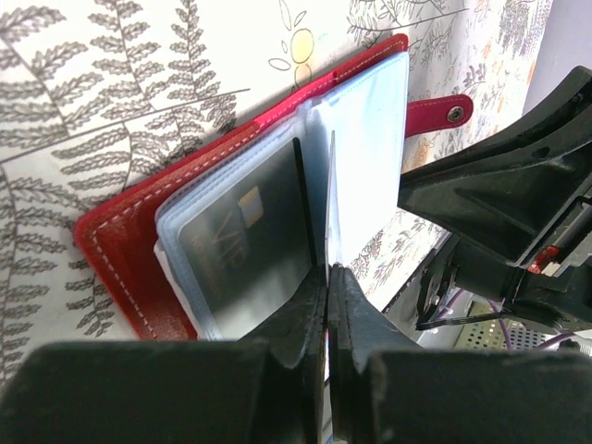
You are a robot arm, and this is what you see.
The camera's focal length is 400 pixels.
Prompt: Find the distance between the surface at (550, 63) and the camera.
Response: The z-distance from the camera to the surface at (550, 63) is 56.6 cm.

Prompt: What is the distance between the camera and the surface at (49, 80)?
Response: The surface at (49, 80) lies at roughly 8.0 cm from the camera.

Prompt: Next: the surface at (2, 176) or the surface at (482, 340), which is closer to the camera?
Response: Between the surface at (482, 340) and the surface at (2, 176), the nearer to the camera turns out to be the surface at (2, 176).

Prompt: Please determine whether the surface at (266, 285) is closer to the camera than the surface at (52, 55). (Y/N)
Response: N

